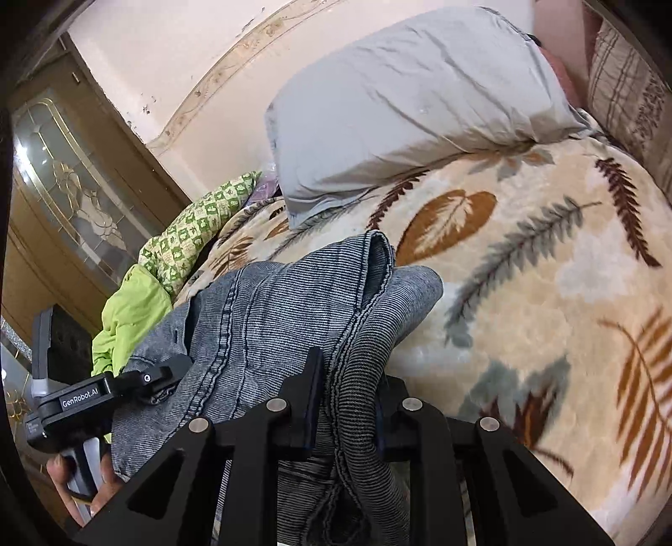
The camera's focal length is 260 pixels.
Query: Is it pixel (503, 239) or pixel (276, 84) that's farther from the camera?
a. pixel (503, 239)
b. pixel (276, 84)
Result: b.
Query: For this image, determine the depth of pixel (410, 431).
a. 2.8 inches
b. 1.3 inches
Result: a.
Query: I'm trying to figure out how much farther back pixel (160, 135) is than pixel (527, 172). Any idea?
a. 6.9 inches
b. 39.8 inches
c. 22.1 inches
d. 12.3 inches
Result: c.
